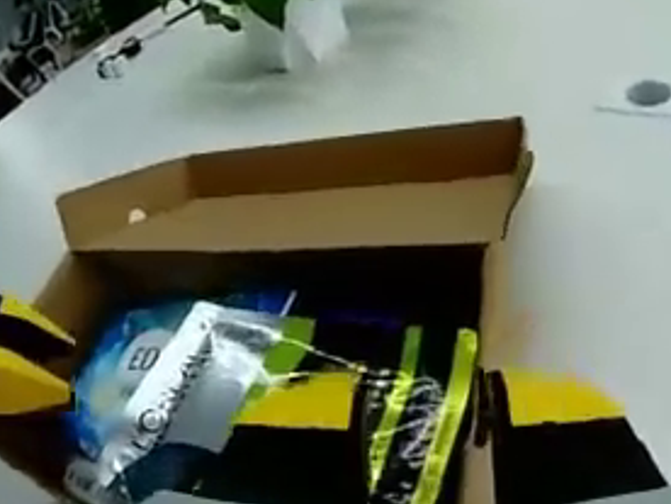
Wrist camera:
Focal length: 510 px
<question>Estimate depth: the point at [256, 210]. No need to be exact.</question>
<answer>36 centimeters.</answer>
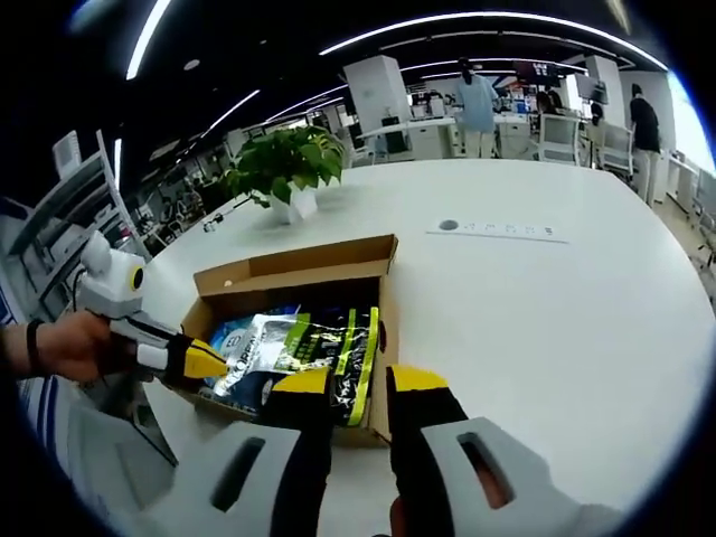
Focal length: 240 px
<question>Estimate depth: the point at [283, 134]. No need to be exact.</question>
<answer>52 centimeters.</answer>
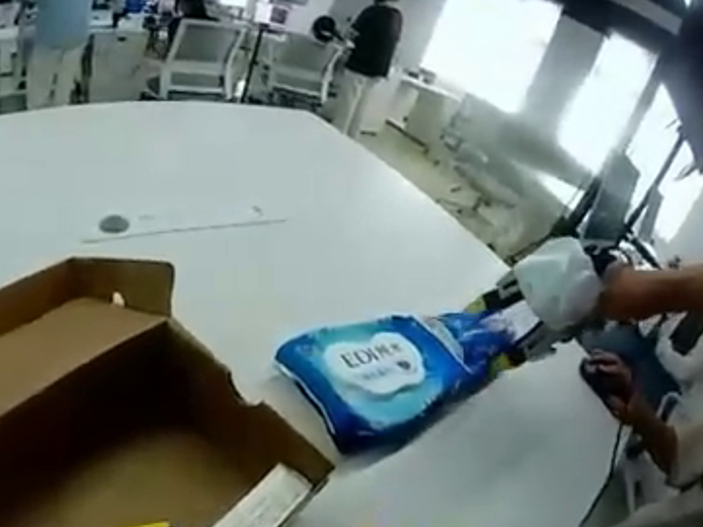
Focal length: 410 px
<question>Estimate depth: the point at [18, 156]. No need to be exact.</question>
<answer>52 centimeters.</answer>
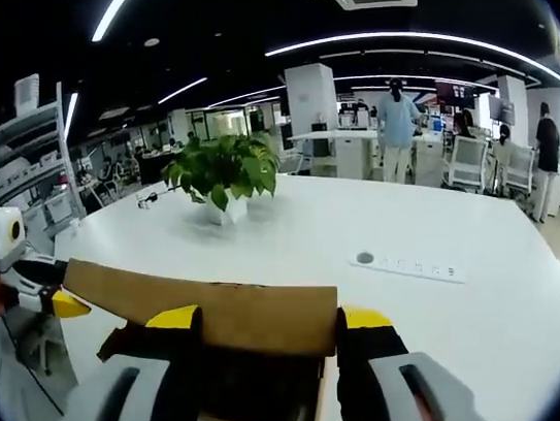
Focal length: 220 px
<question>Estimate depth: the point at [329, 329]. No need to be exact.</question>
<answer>10 centimeters.</answer>
